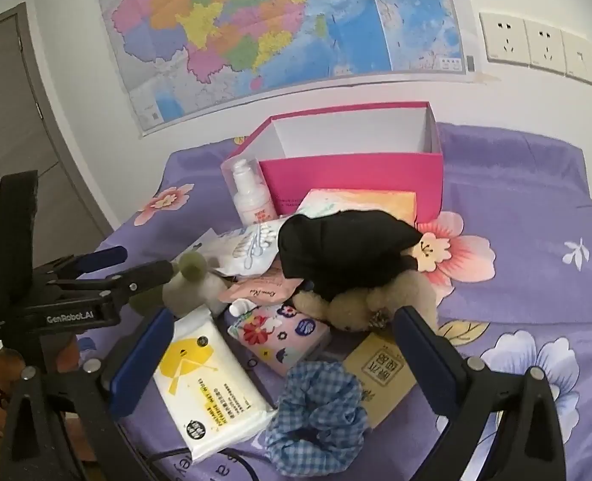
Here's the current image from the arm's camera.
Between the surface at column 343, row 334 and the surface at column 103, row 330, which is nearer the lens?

surface at column 343, row 334

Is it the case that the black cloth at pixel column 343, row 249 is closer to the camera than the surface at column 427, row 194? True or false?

True

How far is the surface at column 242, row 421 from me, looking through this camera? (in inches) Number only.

6.3

